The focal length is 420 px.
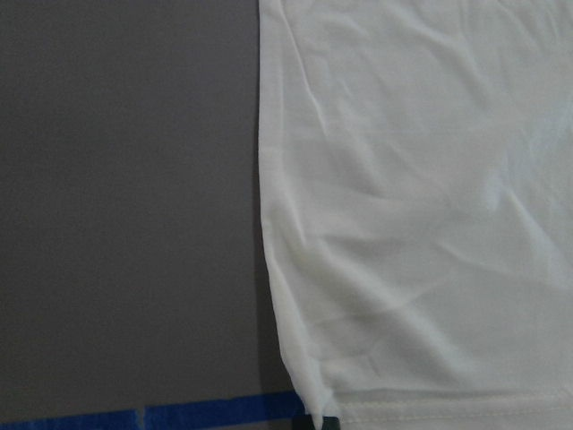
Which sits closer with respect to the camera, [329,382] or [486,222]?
[329,382]

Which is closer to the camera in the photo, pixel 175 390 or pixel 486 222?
pixel 175 390

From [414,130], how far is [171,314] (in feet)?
0.42

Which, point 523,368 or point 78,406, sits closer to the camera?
point 78,406

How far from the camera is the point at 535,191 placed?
19.3 cm

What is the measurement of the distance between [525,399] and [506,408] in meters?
0.01

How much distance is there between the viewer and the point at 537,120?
0.644 ft

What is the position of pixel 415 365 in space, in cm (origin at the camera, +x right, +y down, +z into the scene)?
(5.4, 6.2, 17.3)

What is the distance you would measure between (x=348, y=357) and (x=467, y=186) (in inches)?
3.61

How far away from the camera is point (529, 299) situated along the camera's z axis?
0.613ft

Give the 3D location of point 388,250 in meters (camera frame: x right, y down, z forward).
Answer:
(0.043, 0.014, 0.176)

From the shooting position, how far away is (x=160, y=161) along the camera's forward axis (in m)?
0.16

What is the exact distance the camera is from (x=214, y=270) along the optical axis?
0.535 ft

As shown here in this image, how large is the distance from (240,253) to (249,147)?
0.144ft

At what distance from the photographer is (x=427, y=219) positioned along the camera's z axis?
18.1cm

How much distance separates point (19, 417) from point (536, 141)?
0.24m

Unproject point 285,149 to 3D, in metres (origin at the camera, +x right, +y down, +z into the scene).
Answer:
(-0.001, -0.028, 0.173)

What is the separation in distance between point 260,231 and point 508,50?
0.475 feet

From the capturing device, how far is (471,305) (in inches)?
7.12

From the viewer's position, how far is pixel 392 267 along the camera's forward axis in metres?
0.18

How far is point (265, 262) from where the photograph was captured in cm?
16.7
